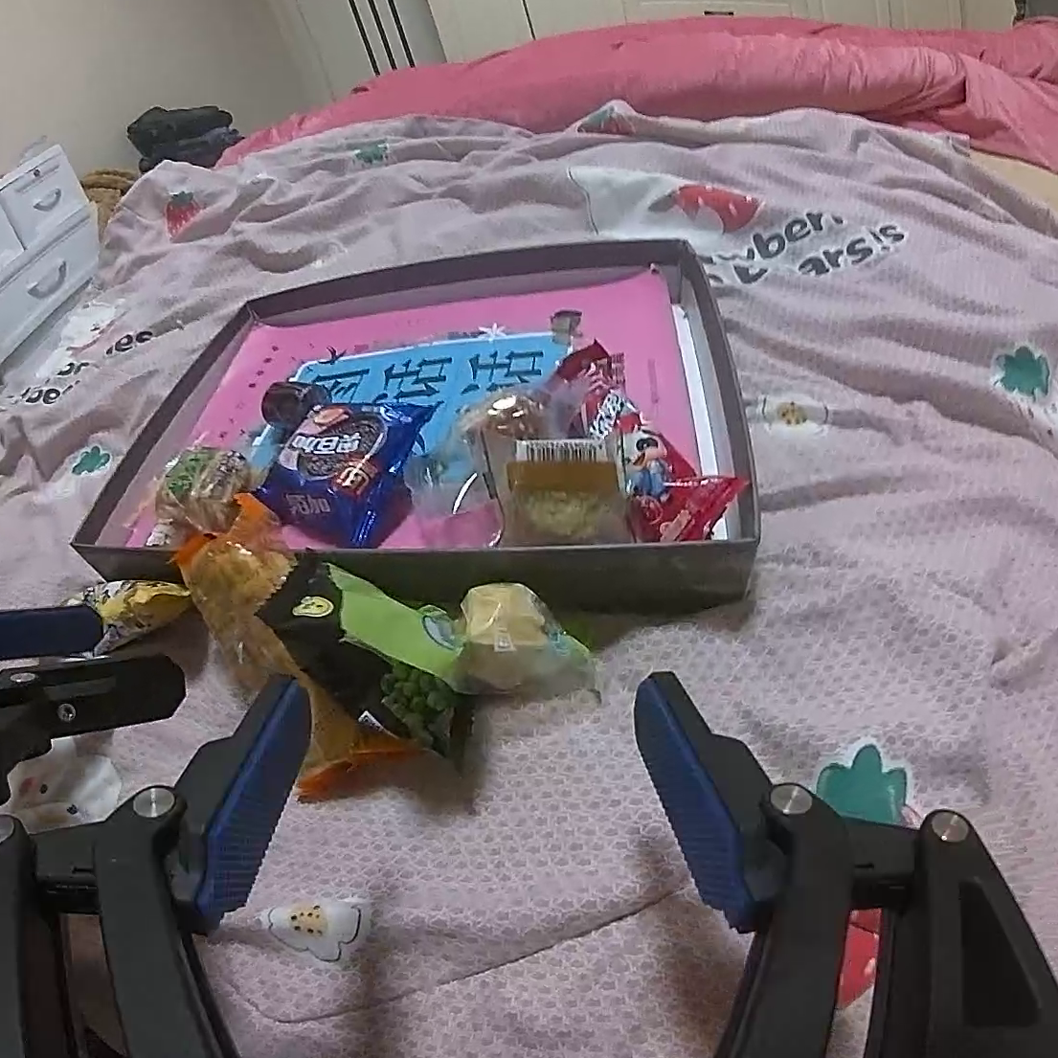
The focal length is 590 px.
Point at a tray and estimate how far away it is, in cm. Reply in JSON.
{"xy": [507, 284], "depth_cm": 34.2}
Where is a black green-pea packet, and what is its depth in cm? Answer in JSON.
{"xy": [390, 643], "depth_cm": 13.8}
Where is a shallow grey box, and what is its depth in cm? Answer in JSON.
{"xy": [645, 578], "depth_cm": 18.1}
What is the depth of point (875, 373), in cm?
22.4
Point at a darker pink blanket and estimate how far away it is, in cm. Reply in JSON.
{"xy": [757, 59], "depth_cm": 49.8}
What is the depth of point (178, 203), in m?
0.616
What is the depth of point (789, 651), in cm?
16.1
